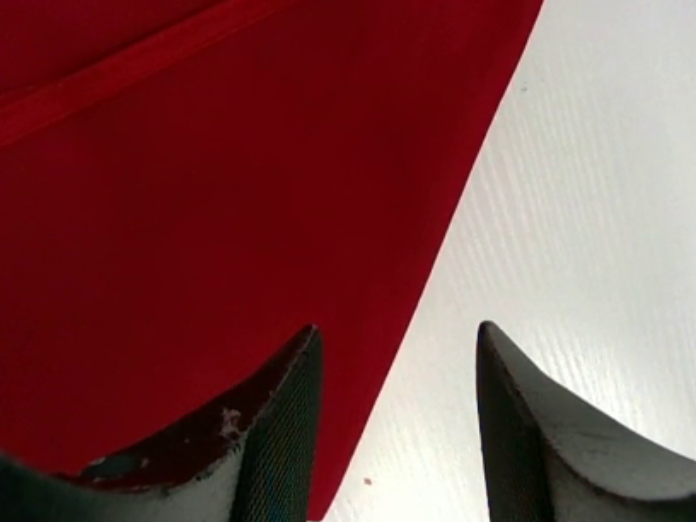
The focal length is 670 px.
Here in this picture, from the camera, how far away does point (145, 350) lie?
194 millimetres

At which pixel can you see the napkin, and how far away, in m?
[152, 179], 0.183 m

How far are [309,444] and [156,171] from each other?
0.302ft

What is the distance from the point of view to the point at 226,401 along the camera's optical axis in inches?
4.00

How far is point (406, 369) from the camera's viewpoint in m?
0.234

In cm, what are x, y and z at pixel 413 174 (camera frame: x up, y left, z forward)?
(2.7, -2.1, 21.2)

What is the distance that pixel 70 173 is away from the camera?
0.573 feet

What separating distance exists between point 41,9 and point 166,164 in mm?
46

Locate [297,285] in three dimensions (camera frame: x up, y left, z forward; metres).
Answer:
(-0.008, 0.015, 0.207)

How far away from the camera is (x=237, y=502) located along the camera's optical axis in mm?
75

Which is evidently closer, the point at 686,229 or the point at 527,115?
the point at 527,115

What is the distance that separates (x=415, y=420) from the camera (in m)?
0.241

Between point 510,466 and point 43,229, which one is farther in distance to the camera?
point 43,229

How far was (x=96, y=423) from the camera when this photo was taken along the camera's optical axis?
194 mm

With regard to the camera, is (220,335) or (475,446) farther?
(475,446)

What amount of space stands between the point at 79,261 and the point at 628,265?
0.659ft

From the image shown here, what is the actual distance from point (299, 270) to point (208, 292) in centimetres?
2.8

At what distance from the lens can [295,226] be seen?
7.94 inches
